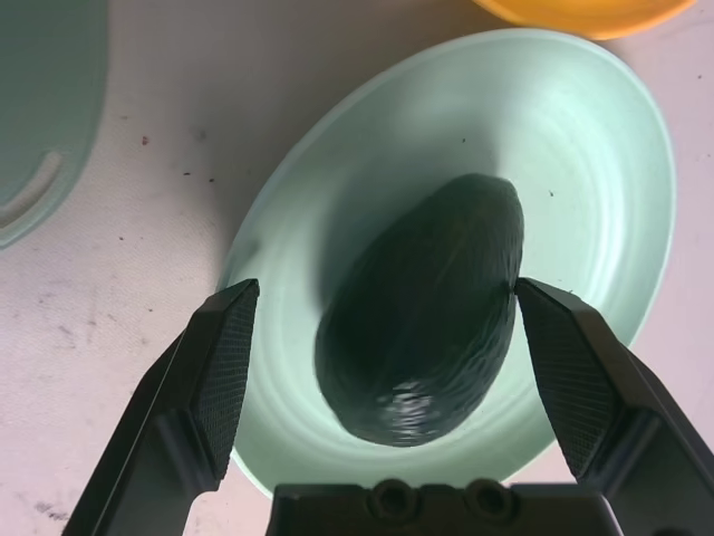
Input: Any idea how far the mint green plate at pixel column 580, row 145 is from the point at column 282, row 409? Round it. Say it as you would aloud.
Output: fifteen centimetres
Input: Any idea how far the point at column 310, row 409 is from the dark green avocado at pixel column 428, row 313? Round it. Say it as you would aloud.
Output: eight centimetres
Input: Any idea how far the point at column 349, row 364 is from the point at column 142, row 185? Round it. Say it as you would aloud.
Output: eight centimetres
Input: Any idea how far the point at column 556, row 112 is from the point at column 233, row 372? Round it. Say it as you would aloud.
Output: fourteen centimetres
